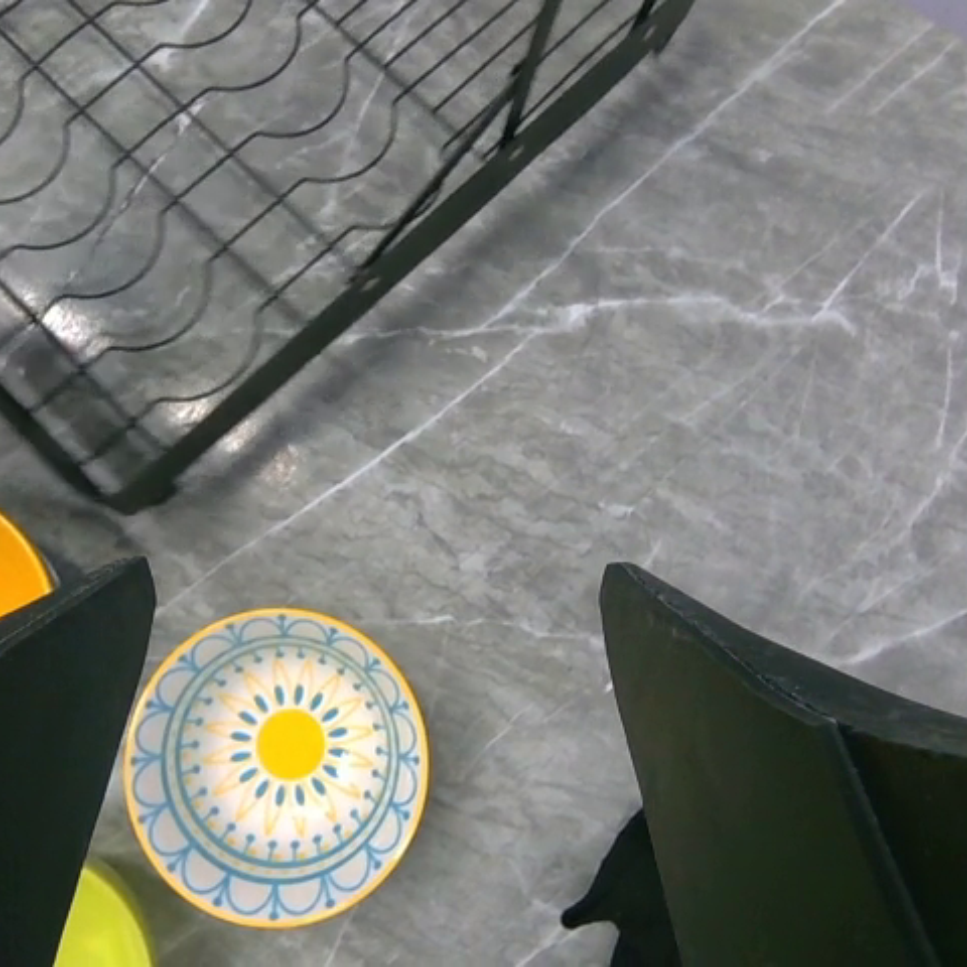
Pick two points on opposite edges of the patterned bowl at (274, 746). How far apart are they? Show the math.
Real size ≈ 12.3 cm
Edge pixels: (245, 923), (307, 612)
Size in the image = √((307 - 245)² + (923 - 612)²) = 317 px
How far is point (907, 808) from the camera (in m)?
0.060
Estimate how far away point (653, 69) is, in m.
0.440
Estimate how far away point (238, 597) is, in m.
0.381
